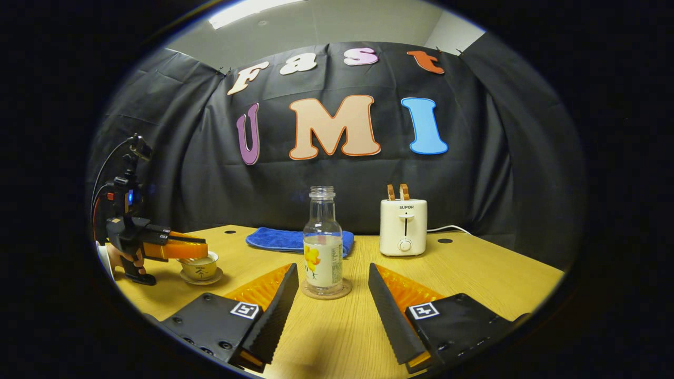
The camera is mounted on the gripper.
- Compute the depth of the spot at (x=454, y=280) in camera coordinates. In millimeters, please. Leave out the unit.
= 213
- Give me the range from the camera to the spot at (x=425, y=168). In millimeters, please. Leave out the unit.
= 549
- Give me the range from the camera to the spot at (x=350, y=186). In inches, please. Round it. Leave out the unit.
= 25
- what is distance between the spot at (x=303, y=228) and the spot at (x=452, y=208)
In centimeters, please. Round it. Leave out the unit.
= 62
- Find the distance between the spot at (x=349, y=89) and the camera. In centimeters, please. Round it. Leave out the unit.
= 60
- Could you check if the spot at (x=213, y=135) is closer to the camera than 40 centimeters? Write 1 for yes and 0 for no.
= 0
